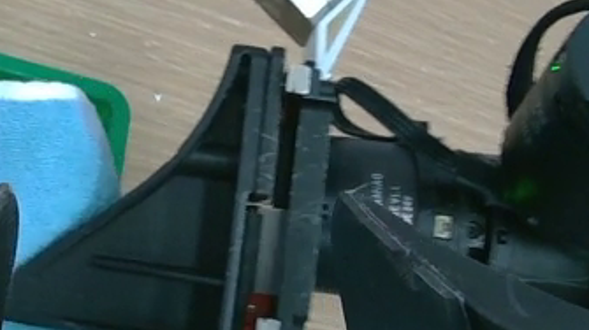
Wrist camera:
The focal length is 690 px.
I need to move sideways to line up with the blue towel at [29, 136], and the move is 5.3 cm to the left.
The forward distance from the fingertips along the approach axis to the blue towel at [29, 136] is 6.5 cm.
